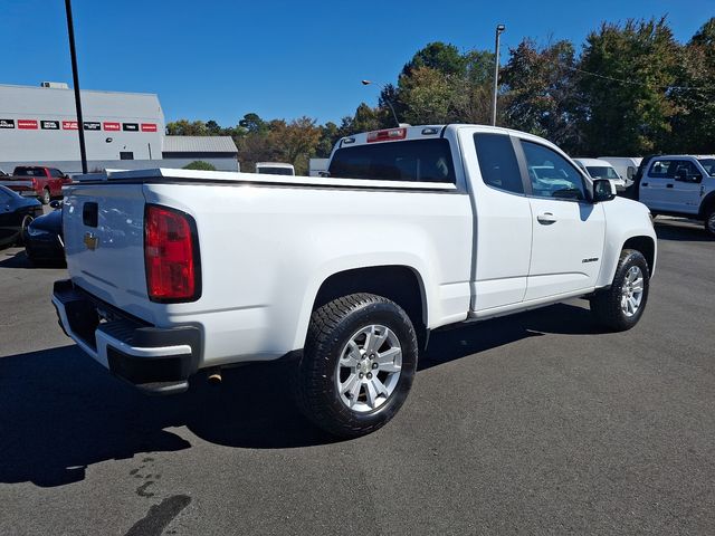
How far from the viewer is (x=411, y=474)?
290 cm

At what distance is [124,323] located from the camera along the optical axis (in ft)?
9.36

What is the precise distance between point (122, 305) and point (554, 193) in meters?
3.56

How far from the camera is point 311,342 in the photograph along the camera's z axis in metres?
2.98

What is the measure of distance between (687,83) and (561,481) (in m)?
31.3

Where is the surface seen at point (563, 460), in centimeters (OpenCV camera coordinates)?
(120, 112, 304)

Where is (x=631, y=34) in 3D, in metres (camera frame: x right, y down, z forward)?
(15.69, -13.39, 29.89)

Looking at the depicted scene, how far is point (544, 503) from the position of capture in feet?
8.69

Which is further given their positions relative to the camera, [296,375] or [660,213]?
[660,213]

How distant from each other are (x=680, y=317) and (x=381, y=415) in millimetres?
4683

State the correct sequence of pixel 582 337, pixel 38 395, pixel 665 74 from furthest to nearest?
pixel 665 74
pixel 582 337
pixel 38 395

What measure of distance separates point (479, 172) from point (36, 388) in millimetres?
3742

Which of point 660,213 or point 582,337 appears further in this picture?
point 660,213

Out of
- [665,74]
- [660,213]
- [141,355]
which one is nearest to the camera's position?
[141,355]

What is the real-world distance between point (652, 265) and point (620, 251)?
991 millimetres

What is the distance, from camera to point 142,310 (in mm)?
2711

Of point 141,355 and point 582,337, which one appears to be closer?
point 141,355

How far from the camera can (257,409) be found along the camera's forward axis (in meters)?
3.67

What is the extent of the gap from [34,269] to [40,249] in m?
0.42

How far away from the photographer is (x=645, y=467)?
298 cm

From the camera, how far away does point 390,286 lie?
11.9ft

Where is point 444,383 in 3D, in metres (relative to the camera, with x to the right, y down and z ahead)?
(0.69, 0.92, 4.15)

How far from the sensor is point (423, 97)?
1527 inches
